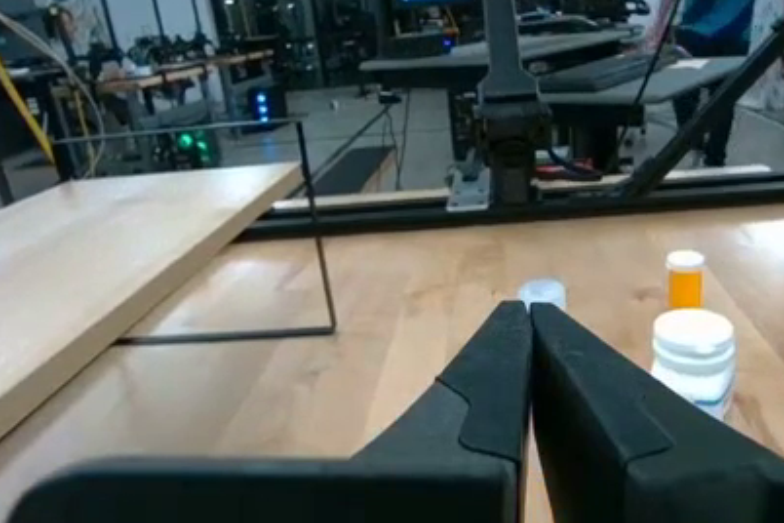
Compared with the left side of the image, does the right side show less or more of the orange medicine bottle at [685, 262]?
Answer:
more
Gripper's leading side when heading for the orange medicine bottle at [685, 262], camera view: right or left?
Answer:
right
If the robot shifts sideways to the camera's left, does it go toward or away from the white bottle at [695, 334]?
Answer:
away from
